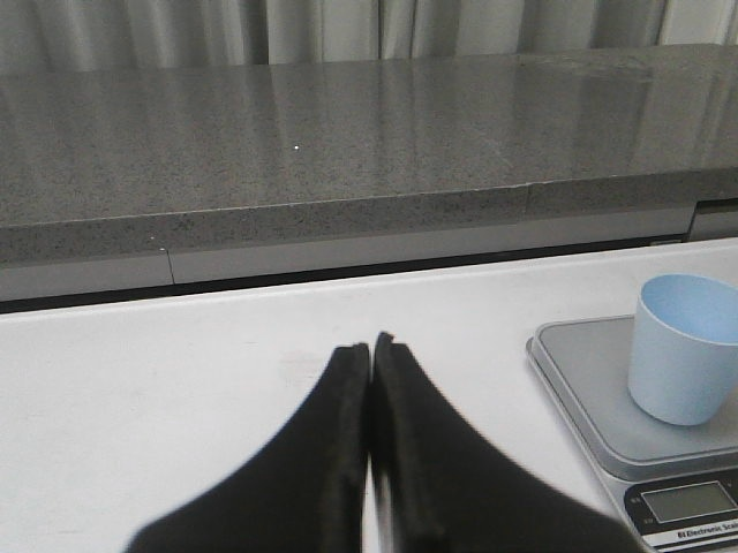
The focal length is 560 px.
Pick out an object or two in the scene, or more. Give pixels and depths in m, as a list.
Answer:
- cup (683, 363): 0.365 m

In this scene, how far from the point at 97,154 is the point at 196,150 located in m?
0.114

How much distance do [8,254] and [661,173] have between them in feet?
2.189

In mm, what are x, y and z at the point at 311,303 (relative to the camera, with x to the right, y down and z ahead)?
(-59, 54, 578)

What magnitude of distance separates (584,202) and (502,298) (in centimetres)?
14.7

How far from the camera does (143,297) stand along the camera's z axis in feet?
1.953

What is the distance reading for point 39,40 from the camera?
1.034 metres

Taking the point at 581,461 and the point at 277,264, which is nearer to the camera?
the point at 581,461

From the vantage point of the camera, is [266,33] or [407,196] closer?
[407,196]

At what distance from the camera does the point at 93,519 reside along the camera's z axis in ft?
1.227

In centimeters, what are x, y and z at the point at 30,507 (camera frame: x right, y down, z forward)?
(-22.7, 17.2, 38.1)

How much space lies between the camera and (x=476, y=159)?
660 mm

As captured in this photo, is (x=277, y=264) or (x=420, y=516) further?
(x=277, y=264)

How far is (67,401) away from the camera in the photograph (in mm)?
464

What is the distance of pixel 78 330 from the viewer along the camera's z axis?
1.781 feet

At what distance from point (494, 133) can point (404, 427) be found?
2.293 feet

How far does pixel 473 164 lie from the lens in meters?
0.650

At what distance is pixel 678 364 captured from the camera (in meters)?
0.367
